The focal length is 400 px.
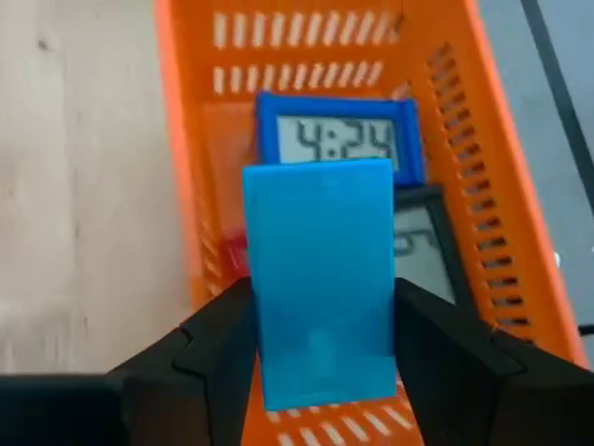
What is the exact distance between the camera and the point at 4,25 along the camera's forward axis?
16.4cm

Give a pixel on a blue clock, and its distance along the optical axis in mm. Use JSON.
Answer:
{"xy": [339, 130], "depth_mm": 152}

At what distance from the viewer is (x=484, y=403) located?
0.06 metres

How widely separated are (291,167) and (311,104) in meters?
0.07

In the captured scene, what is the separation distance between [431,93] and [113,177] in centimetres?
13.2

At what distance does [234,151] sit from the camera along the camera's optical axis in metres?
0.17

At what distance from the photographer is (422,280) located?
5.78 inches

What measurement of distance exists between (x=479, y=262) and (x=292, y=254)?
0.09m

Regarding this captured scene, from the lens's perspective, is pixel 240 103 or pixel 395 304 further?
pixel 240 103

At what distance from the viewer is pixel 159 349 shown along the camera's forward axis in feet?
0.21

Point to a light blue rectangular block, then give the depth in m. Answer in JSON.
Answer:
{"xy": [321, 273], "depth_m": 0.094}

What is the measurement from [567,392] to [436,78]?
13.7 cm

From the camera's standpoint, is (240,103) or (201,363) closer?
(201,363)

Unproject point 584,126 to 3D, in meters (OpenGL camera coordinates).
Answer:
(0.975, 0.325, -1.387)

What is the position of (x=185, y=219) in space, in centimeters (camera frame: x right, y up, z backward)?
(-3.0, 0.1, -10.7)

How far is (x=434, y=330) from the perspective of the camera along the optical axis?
0.08 meters

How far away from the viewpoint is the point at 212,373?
6.2 centimetres

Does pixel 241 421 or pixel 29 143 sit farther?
pixel 29 143

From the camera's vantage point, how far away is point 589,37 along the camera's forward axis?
59.09 inches
